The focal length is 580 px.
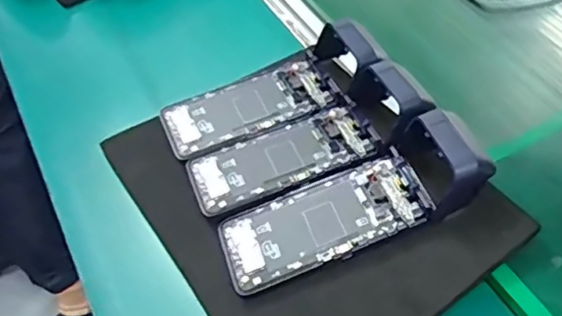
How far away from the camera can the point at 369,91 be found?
22.58 inches

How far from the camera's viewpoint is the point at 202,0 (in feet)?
2.54

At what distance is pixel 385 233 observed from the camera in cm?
45.1

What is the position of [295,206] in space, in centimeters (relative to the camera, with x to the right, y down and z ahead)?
(1.5, 4.3, 49.7)

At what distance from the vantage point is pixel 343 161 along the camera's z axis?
516 millimetres

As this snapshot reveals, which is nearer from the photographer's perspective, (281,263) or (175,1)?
(281,263)

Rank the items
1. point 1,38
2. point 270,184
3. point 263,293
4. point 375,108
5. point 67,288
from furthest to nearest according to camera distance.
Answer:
point 67,288 > point 1,38 > point 375,108 > point 270,184 > point 263,293

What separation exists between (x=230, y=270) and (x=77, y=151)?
0.27 meters

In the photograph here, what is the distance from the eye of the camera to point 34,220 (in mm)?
1197

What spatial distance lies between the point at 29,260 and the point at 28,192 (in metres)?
0.17

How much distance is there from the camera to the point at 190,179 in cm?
53.5

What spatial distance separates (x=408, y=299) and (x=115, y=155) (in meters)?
0.31

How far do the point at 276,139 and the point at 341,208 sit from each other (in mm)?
114

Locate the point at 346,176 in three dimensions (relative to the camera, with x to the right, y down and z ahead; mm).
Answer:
(59, 17, 503)

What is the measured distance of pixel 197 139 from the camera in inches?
22.58

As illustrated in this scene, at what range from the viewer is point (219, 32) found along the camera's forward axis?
0.77 meters

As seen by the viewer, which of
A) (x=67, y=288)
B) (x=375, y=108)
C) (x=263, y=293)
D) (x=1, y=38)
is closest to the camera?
(x=263, y=293)

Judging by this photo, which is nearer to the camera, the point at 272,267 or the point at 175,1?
the point at 272,267

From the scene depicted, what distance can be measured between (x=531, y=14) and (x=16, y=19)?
64.9 centimetres

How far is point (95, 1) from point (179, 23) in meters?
0.10

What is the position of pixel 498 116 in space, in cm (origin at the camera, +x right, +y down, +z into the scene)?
(33.7, -6.4, 85.4)

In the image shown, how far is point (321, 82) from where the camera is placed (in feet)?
1.95

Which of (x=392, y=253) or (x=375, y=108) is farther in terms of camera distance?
(x=375, y=108)
